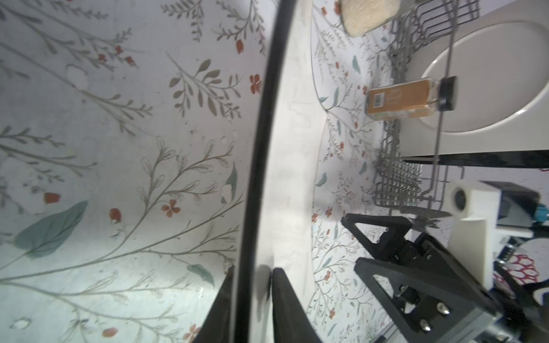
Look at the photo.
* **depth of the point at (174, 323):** 15.0 cm
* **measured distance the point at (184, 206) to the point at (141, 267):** 4.7 cm
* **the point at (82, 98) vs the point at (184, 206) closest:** the point at (82, 98)
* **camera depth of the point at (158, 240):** 13.8 cm
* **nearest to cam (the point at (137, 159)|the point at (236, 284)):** the point at (236, 284)
